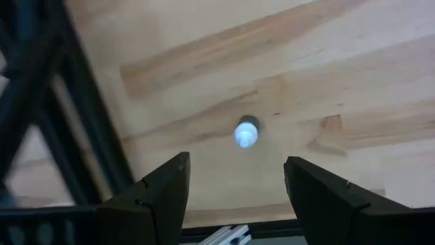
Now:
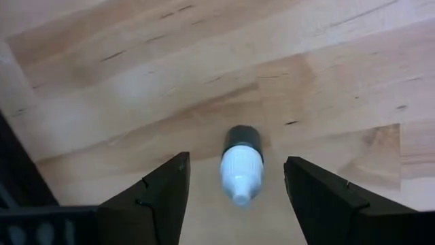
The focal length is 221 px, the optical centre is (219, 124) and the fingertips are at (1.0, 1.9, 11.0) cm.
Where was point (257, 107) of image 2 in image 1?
[257, 104]
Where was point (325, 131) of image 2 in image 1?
[297, 119]
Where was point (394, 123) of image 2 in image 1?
[337, 114]
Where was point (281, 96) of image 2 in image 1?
[271, 98]
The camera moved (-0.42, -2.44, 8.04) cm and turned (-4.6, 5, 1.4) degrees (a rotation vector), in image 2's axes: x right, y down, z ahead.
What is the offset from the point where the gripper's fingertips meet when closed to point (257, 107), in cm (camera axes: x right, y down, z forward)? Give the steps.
Match in image 1: (257, 104)
Lens distortion: small
Without the rotation = (257, 104) rotated by (4.6, -5, -1.4) degrees = (237, 86)
Parallax in y = 86 − 107 = -21 px
Pixels from centre = 86 − 124 = -38 px
Depth = (focal length × move down − pixels from centre × move ahead) / parallax = (221 × (-2.44) − (-38) × 8.04) / (-21) = (-539.24 − (-305.52)) / (-21) = -233.72 / (-21) = 11.1 cm
Right of the camera = (x − centre x) × depth / focal length = (257 − 219) × 11.1 / 221 = 1.9 cm
Down from the camera = (y − centre y) × depth / focal length = (107 − 124) × 11.1 / 221 = -0.9 cm
From the fingertips = (right, down, depth) − fingertips = (1.9, -0.9, 11.1) − (1.0, 1.9, 11.0) = (0.9, -2.8, 0.1) cm
Would the fingertips close on that exact spot? no
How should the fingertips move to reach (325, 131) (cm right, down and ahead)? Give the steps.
Match in image 1: (297, 119)
Lens distortion: small
Without the rotation = (297, 119) rotated by (4.6, -5, -1.4) degrees = (276, 100)
Parallax in x = 276 − 325 = -49 px
Pixels from centre = 276 − 219 = 57 px
Depth = (focal length × move right − pixels from centre × move ahead) / parallax = (221 × (-0.42) − 57 × 8.04) / (-49) = (-92.82 − 458.28) / (-49) = -551.1 / (-49) = 11.2 cm
Right of the camera = (x − centre x) × depth / focal length = (325 − 219) × 11.2 / 221 = 5.4 cm
Down from the camera = (y − centre y) × depth / focal length = (131 − 124) × 11.2 / 221 = 0.4 cm
From the fingertips = (right, down, depth) − fingertips = (5.4, 0.4, 11.2) − (1.0, 1.9, 11.0) = (4.4, -1.5, 0.2) cm
Would the fingertips close on that exact spot? maybe
